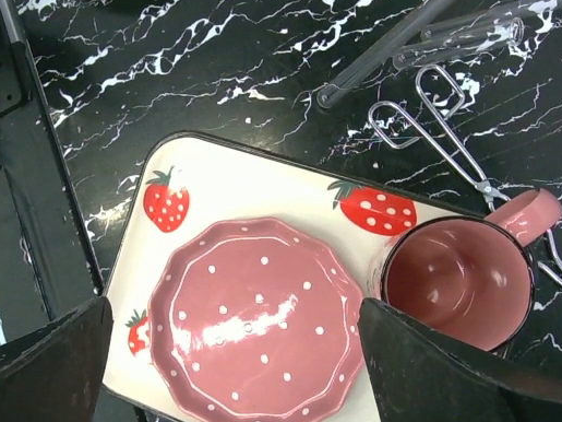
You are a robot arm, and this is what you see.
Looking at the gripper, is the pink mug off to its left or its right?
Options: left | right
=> right
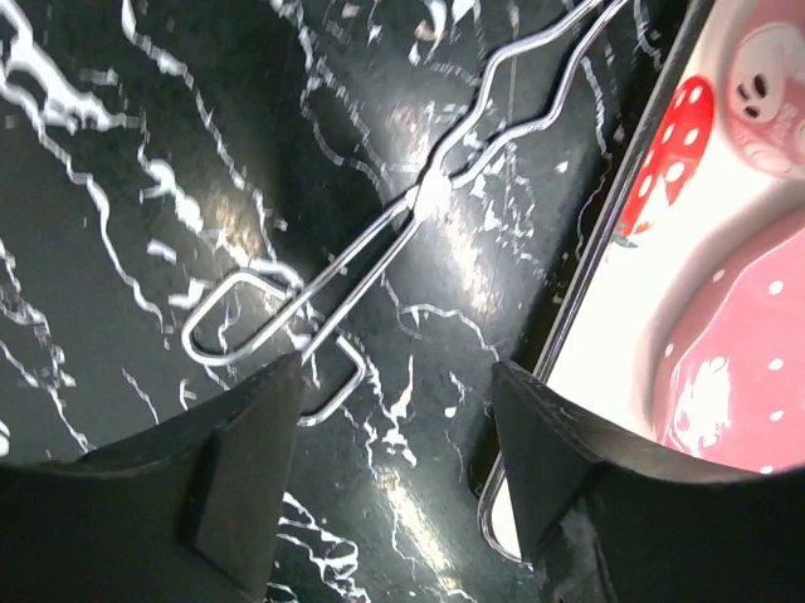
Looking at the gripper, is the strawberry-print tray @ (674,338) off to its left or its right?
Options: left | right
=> right
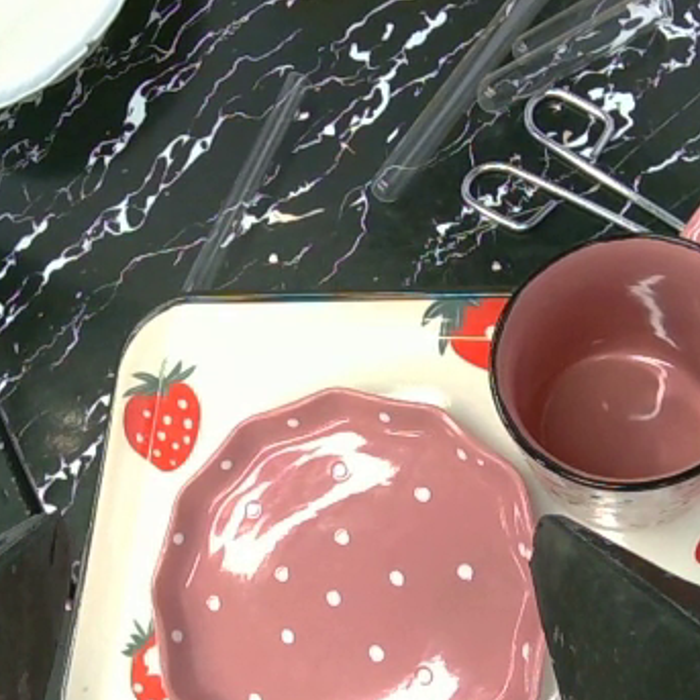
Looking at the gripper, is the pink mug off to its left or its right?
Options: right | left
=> right
